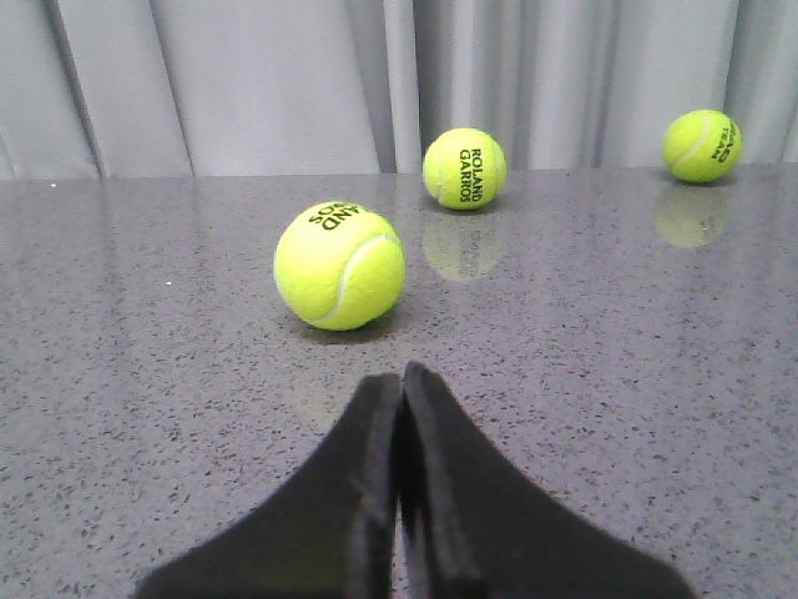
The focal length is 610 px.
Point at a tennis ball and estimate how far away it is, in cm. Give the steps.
Pixel: (339, 256)
Endpoints: (282, 296), (396, 232)
Size in the image = sqrt((396 - 282)^2 + (296 - 232)^2) = 131 px
True size ≈ 6.7 cm
Depth = focal length * true size / size in the image = 610 * 6.7 / 131 = 31.2 cm
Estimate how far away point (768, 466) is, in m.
0.225
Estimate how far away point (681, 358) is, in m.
0.295
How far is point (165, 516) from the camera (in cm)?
21.3
